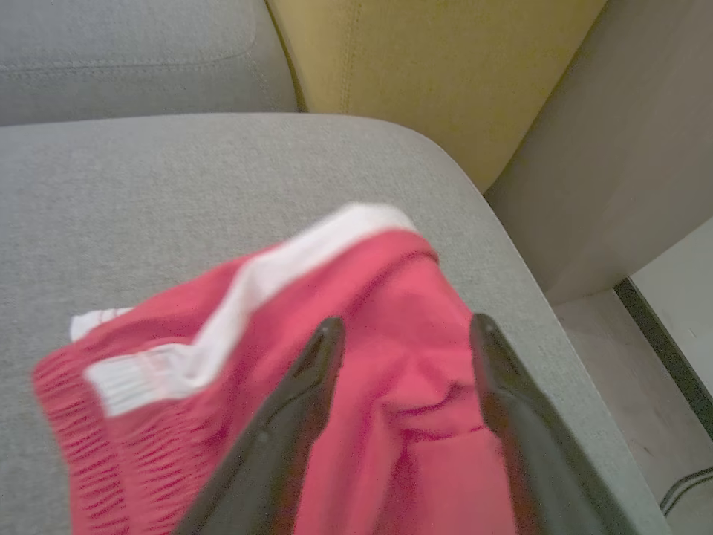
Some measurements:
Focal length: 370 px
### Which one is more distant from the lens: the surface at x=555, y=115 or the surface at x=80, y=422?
The surface at x=555, y=115 is farther.

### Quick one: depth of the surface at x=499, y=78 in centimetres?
Around 41.0 cm.

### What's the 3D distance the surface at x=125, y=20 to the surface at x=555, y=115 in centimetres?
Around 49.0 cm.

